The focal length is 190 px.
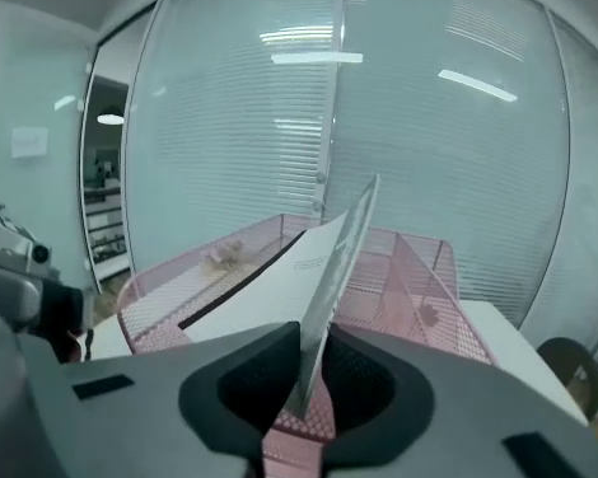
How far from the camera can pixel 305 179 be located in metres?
0.659

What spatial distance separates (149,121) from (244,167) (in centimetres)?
67.0

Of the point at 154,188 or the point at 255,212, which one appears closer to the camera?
the point at 255,212

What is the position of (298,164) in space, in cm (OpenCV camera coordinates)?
(-0.4, -26.4, 65.3)

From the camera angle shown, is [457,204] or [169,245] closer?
[457,204]

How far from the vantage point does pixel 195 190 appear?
2.587 feet

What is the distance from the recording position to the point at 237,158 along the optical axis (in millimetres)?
706

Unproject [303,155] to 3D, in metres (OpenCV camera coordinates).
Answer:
(0.014, -0.294, 0.641)

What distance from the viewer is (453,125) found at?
1.574 ft

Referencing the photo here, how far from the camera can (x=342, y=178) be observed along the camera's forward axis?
630 millimetres

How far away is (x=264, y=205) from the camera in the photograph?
0.725 m

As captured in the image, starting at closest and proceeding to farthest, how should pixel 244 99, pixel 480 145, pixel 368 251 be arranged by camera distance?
pixel 368 251, pixel 480 145, pixel 244 99

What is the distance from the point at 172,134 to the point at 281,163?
59.1 centimetres

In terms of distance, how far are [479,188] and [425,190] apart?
0.705 ft

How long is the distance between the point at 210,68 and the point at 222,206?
2.086 feet

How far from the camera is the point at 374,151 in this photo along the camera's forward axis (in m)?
0.580

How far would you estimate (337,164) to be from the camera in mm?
621

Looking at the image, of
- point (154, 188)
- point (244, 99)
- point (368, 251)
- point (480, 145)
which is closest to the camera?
point (368, 251)

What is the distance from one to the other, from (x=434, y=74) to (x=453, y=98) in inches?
4.34

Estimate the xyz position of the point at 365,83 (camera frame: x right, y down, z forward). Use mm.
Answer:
(224, -536, 522)

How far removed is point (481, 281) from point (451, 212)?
0.338m

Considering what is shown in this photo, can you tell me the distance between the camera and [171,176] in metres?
0.806

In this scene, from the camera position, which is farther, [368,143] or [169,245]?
[169,245]
